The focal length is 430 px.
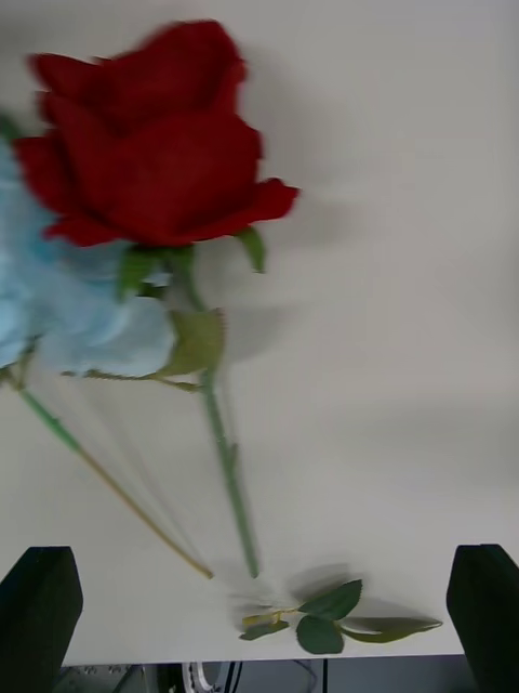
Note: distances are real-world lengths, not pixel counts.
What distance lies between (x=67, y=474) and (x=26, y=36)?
0.751ft

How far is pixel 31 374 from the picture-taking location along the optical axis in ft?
0.761

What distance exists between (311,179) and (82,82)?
0.093 metres

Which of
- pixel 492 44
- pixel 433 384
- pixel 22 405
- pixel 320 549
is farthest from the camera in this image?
pixel 320 549

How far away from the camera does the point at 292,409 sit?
225 millimetres

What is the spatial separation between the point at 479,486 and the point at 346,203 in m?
0.177

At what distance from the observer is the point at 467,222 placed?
171 millimetres

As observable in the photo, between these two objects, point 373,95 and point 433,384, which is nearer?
point 373,95

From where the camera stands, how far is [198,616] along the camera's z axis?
33.4 cm

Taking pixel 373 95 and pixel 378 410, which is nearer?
pixel 373 95

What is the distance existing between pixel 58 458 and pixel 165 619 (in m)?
0.178

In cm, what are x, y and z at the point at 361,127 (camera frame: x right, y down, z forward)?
(4.0, -8.3, 15.8)

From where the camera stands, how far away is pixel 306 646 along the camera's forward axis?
32.8cm

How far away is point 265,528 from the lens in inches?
10.78

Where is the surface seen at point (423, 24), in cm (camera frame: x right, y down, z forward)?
(5.7, -10.9, 14.1)

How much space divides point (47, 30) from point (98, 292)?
0.096 meters

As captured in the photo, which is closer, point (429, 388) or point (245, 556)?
point (429, 388)

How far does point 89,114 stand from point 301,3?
8.3cm

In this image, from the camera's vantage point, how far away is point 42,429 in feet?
0.826

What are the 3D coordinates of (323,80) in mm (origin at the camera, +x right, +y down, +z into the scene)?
(25, -97, 152)

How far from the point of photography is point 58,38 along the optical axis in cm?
15.4

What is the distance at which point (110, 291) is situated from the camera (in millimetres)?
177

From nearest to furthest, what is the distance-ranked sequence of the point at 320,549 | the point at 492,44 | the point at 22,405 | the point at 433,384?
the point at 492,44 < the point at 433,384 < the point at 22,405 < the point at 320,549
